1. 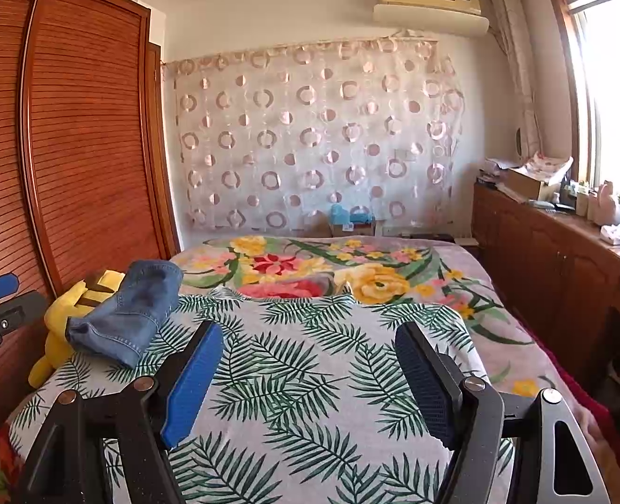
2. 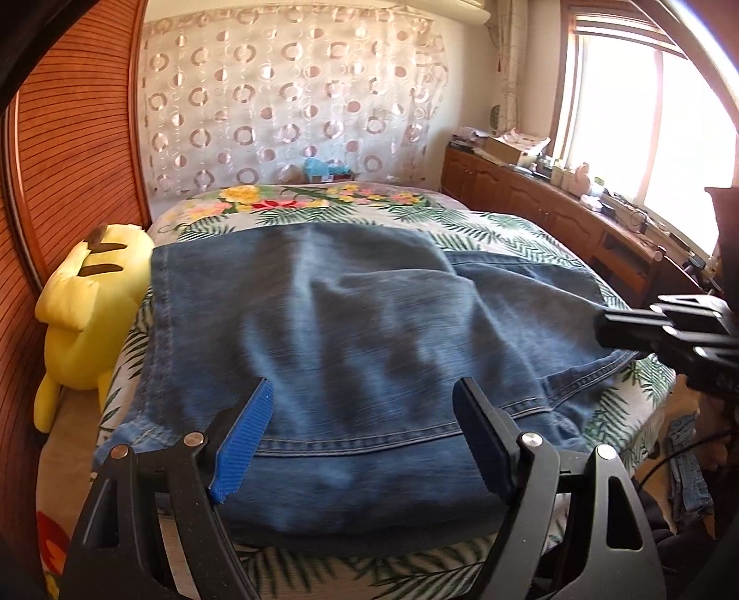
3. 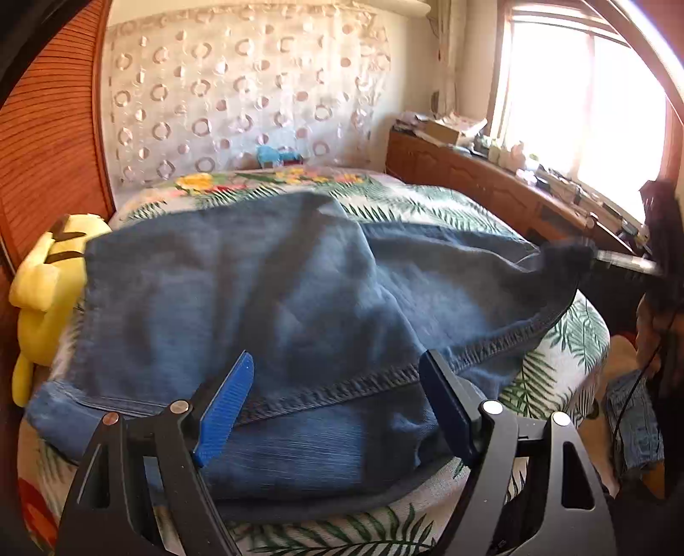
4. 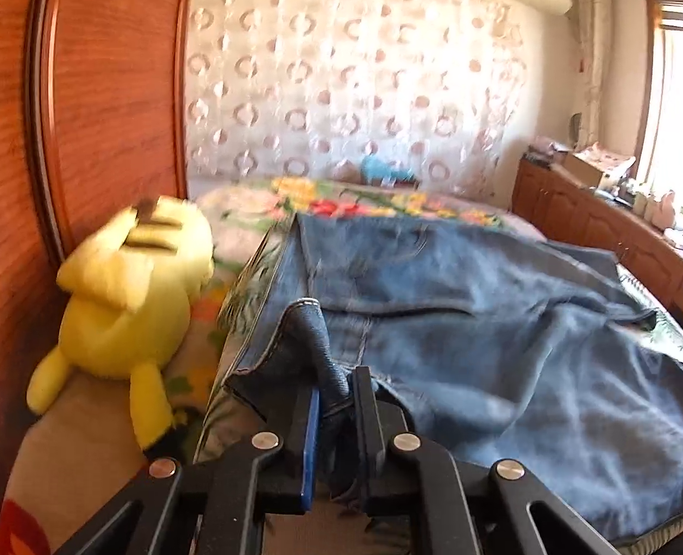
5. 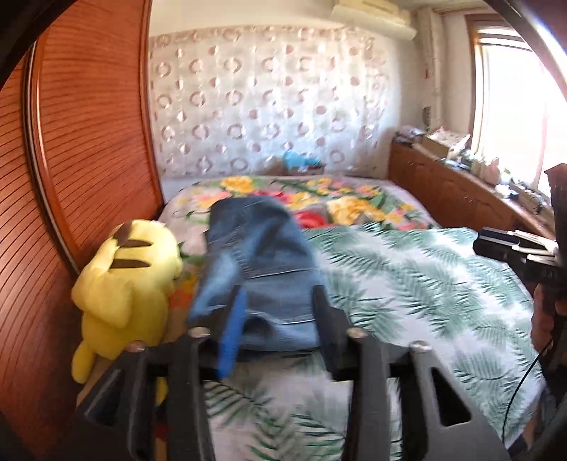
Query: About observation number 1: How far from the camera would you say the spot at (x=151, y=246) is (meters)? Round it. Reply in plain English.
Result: It's 1.1 m away.
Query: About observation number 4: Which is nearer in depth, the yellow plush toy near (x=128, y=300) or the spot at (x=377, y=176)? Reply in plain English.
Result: The yellow plush toy near (x=128, y=300).
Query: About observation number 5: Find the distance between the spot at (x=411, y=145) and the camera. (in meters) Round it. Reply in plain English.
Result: About 1.5 m.
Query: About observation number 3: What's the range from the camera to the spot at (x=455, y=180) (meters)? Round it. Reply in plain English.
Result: It's roughly 1.4 m from the lens.
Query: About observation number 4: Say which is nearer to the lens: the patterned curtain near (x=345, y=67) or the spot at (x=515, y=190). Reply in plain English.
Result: Should be the patterned curtain near (x=345, y=67).
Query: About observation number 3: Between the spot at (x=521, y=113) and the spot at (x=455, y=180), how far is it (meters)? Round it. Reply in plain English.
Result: Roughly 0.8 m in a straight line.
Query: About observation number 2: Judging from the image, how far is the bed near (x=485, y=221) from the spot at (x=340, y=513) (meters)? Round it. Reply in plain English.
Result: Close to 0.5 m.
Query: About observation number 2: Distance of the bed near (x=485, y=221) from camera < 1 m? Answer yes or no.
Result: yes
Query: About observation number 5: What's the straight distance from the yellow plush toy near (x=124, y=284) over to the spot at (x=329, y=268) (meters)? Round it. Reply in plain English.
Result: Straight line: 0.4 m.
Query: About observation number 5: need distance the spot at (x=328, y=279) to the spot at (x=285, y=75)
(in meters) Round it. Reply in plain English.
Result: ~1.7 m
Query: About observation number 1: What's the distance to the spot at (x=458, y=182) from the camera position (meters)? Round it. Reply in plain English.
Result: Depth: 1.8 m.
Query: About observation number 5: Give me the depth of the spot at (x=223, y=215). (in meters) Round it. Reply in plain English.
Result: Maybe 0.3 m.
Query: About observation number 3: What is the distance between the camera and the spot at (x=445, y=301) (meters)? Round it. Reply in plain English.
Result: The spot at (x=445, y=301) sits about 0.2 m away.
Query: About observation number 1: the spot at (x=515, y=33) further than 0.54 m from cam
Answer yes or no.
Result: yes
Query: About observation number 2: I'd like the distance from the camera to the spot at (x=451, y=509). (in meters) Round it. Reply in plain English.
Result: I'd estimate 0.1 m.
